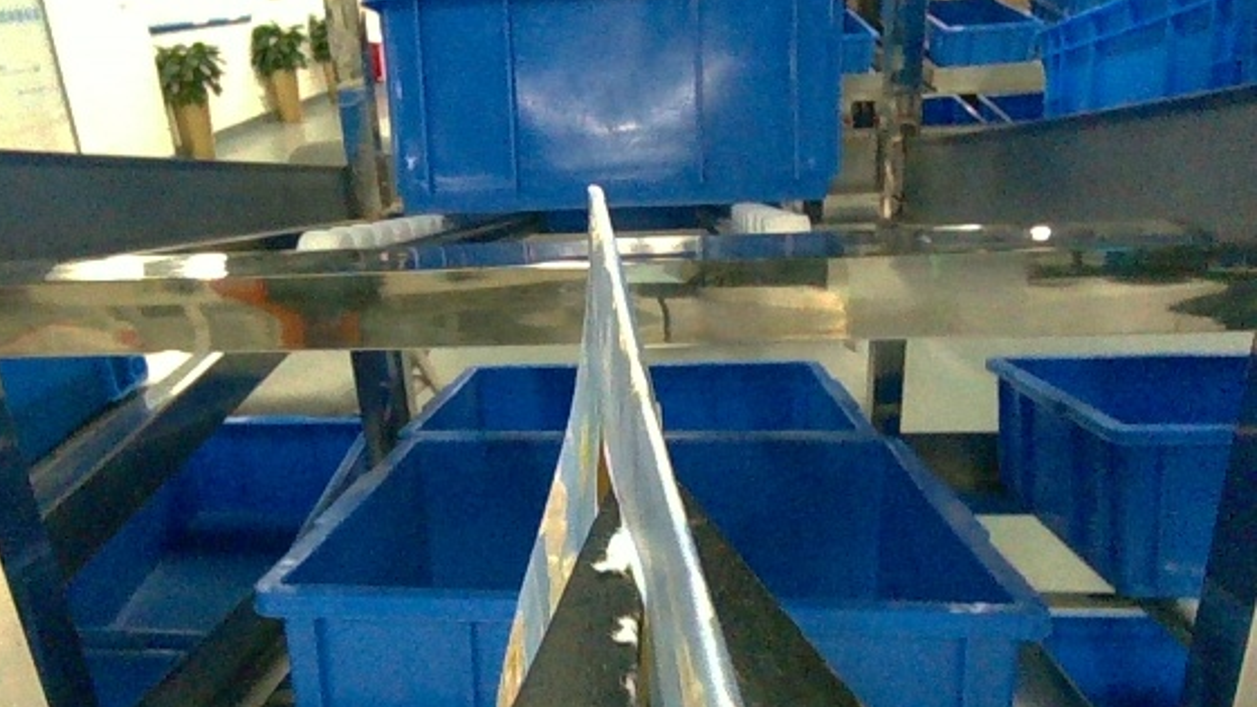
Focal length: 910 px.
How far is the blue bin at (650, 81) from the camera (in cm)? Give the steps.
Real span: about 32.6 cm
Edge pixels: (390, 95), (838, 72)
Span in the image = sqrt((838 - 390)^2 + (95 - 72)^2) = 449 px
Distance from the camera = focal length * real span / span in the image = 910 * 32.6 / 449 = 66.1 cm
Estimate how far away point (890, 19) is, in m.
0.981
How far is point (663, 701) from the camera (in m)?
0.074
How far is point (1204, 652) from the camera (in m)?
0.430
